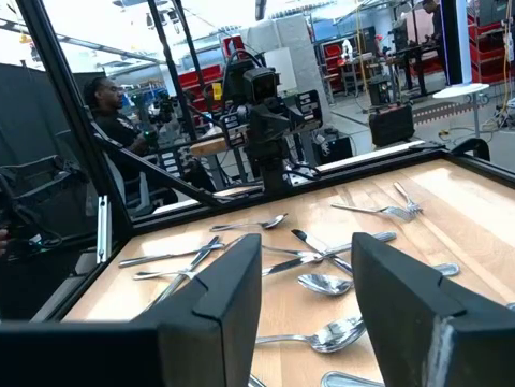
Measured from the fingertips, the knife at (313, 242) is 42.4 cm away.
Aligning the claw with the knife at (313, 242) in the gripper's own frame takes 4.6 cm right and 20.1 cm down.
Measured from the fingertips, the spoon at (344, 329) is 24.2 cm away.
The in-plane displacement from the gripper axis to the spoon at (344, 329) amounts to 5.3 cm right and 17.4 cm down.
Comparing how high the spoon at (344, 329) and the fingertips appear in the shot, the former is lower.
